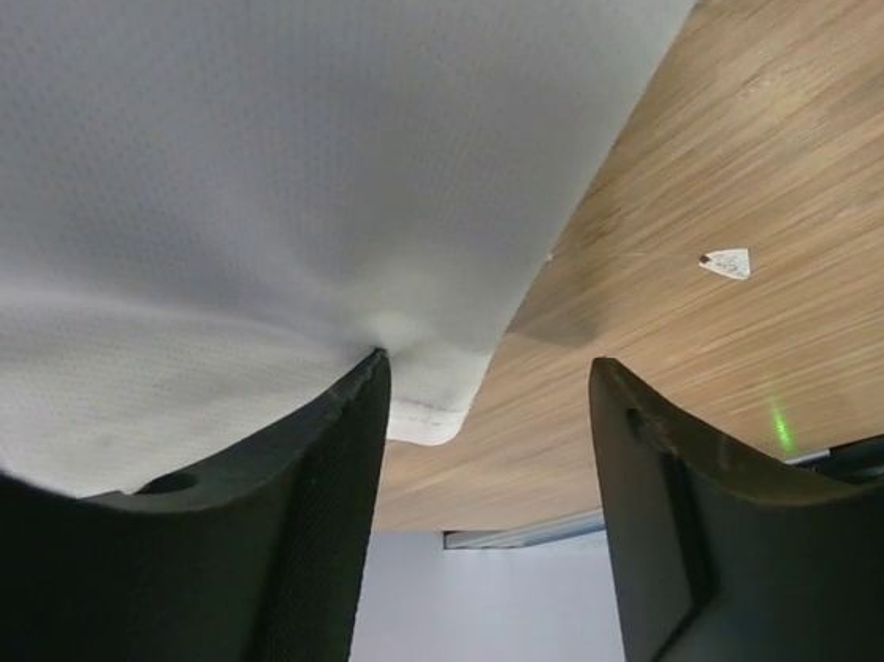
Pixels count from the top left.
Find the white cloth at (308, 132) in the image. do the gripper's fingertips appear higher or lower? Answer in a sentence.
The gripper's fingertips are lower in the image.
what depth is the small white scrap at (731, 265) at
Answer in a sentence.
From the viewpoint of this photo, the small white scrap at (731, 265) is 126 millimetres away.
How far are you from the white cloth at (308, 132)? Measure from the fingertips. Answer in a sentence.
The straight-line distance between the gripper tips and the white cloth at (308, 132) is 83 millimetres.
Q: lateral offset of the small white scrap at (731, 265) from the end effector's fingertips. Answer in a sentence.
The sideways correction needed to align the end effector with the small white scrap at (731, 265) is 48 millimetres to the right.
